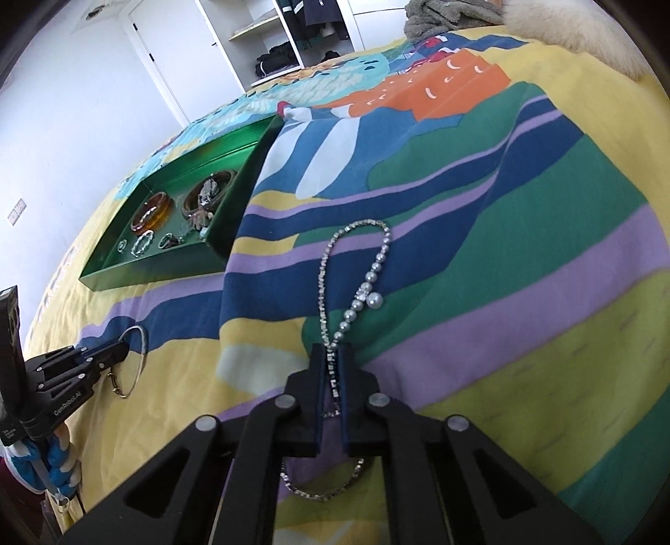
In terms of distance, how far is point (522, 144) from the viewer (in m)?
0.087

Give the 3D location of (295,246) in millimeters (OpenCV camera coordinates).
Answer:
(-22, -21, 153)

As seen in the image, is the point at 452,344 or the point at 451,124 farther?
the point at 451,124

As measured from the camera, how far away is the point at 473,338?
0.080m

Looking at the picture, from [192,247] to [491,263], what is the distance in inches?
6.82

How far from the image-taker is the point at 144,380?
5.83 inches

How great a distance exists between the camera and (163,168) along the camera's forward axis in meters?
0.334

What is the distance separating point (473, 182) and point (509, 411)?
11.2 cm

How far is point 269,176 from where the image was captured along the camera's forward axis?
190 mm

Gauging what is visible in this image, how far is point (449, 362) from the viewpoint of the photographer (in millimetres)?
84

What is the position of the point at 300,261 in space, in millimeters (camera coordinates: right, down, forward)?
(-18, -12, 144)

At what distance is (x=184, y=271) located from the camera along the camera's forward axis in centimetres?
18.2

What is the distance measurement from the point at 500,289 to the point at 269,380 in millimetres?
104

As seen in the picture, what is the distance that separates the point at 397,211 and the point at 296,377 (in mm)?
101

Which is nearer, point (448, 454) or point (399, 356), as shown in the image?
point (448, 454)

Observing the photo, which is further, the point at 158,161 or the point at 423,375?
the point at 158,161

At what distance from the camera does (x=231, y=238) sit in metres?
0.177
